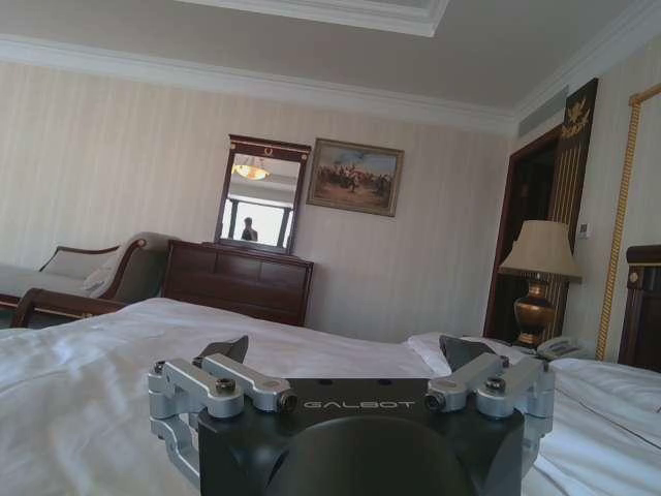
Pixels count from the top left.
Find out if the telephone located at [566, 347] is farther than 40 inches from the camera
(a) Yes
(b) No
(a)
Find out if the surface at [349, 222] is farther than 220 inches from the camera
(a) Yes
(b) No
(b)
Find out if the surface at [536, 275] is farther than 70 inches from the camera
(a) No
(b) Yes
(b)
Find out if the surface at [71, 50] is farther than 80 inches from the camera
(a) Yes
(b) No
(a)
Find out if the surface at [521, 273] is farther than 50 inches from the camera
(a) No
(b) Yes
(b)
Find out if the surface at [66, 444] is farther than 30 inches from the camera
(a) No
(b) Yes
(a)
